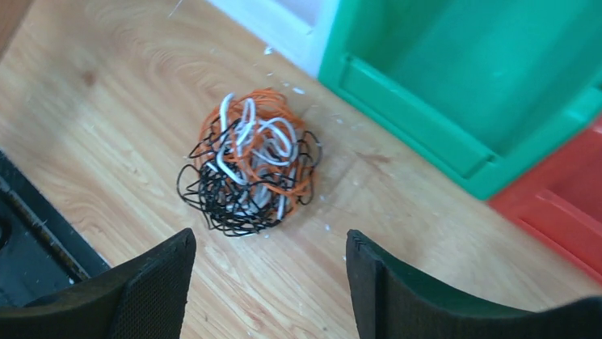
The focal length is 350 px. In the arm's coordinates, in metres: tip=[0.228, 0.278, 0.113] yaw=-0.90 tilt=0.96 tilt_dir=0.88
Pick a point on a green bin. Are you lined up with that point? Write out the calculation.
Green bin: pixel (484, 77)
Spot straight below the gripper: (317, 228)
Error right in the picture ≈ 0.107 m
Error up in the picture ≈ 0.095 m
Picture right, in the arm's axes = (cos(yaw), sin(yaw)) = (cos(-0.90), sin(-0.90)) = (0.622, -0.783)
Picture up, in the arm's axes = (-sin(yaw), cos(yaw)) = (0.783, 0.622)
Move = error right * picture right + error up * picture up = 0.107 * (0.622, -0.783) + 0.095 * (0.783, 0.622) = (0.141, -0.025) m
Target = tip + move = (0.228, 0.278) + (0.141, -0.025) = (0.369, 0.253) m
Distance to move = sqrt(0.141^2 + (-0.025)^2) = 0.143 m
Lined up (within 0.02 m)? 0.143 >= 0.02, so no
